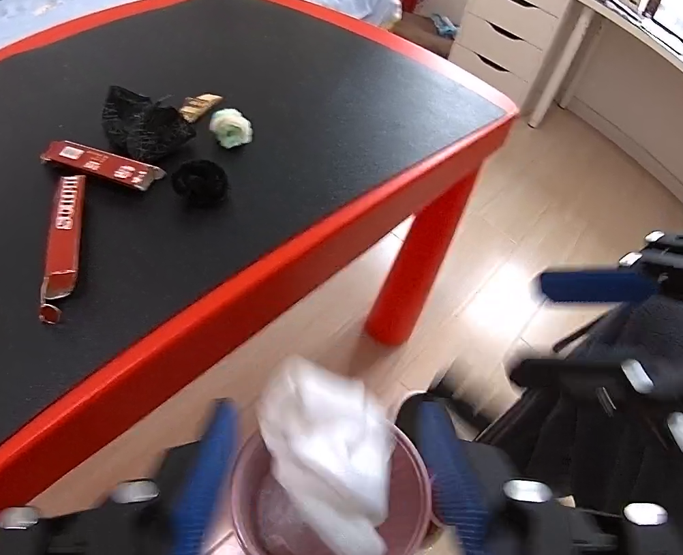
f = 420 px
Question: Tell me the distance from the viewpoint to pixel (287, 256).
A) 21.2 cm
B) 35.8 cm
C) 60.3 cm
Answer: A) 21.2 cm

Question: Not the pixel distance, the real one: how far is pixel (277, 13) from pixel (568, 421)?
A) 36.3 cm
B) 55.0 cm
C) 83.1 cm
D) 125.8 cm
Answer: B) 55.0 cm

Question: Which sits closer to the camera, pixel (116, 204) or pixel (394, 299), in this frame?
A) pixel (116, 204)
B) pixel (394, 299)
Answer: A) pixel (116, 204)

Question: What distance separates pixel (568, 421) from the camera?
A) 18.2 cm
B) 11.9 cm
C) 28.0 cm
D) 42.9 cm
Answer: C) 28.0 cm

Question: Distance from camera: which is greater, pixel (606, 168) or pixel (504, 395)?
A) pixel (504, 395)
B) pixel (606, 168)
Answer: B) pixel (606, 168)

Question: the depth at pixel (277, 13)?
A) 46.0 cm
B) 21.1 cm
Answer: A) 46.0 cm

